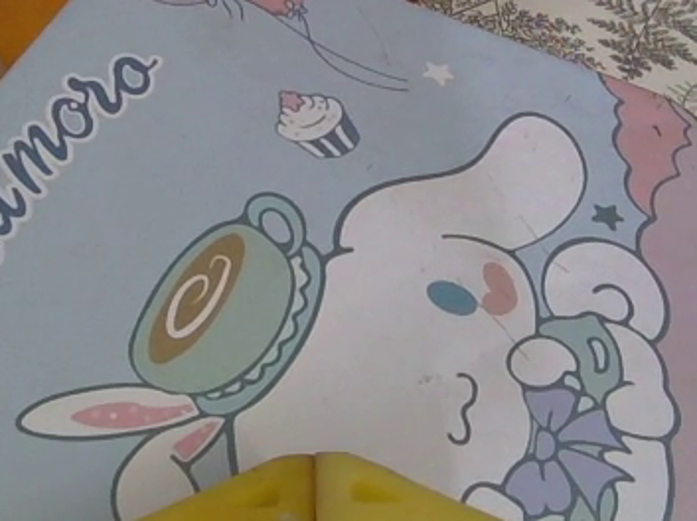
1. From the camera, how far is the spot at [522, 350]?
~12.3 centimetres
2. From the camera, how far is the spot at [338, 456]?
~9.1 centimetres
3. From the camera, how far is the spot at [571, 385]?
~12.1 centimetres
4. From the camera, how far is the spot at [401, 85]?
~14.8 centimetres
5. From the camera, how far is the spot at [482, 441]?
~11.4 centimetres
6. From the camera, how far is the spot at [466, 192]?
~13.8 centimetres
